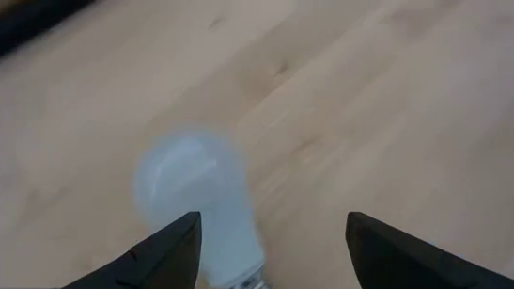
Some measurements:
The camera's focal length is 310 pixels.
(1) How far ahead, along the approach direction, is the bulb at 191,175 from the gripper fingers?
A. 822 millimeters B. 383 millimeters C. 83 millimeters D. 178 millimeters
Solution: C
